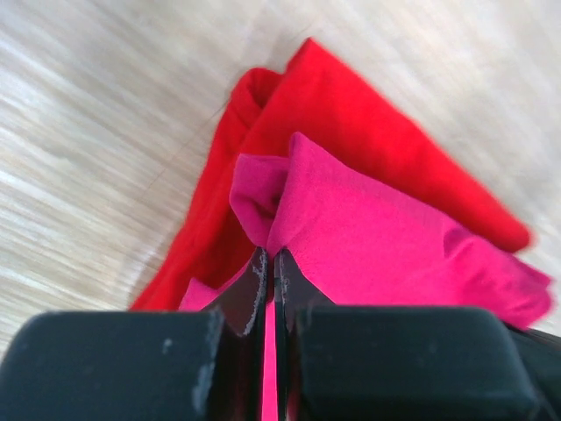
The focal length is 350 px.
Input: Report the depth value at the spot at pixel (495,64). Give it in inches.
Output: 10.3
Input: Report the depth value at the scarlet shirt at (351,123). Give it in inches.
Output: 9.1
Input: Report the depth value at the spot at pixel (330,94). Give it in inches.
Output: 8.7
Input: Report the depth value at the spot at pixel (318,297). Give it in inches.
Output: 3.5
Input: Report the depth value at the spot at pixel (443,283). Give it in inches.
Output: 10.2
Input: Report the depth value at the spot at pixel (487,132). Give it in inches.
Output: 10.9
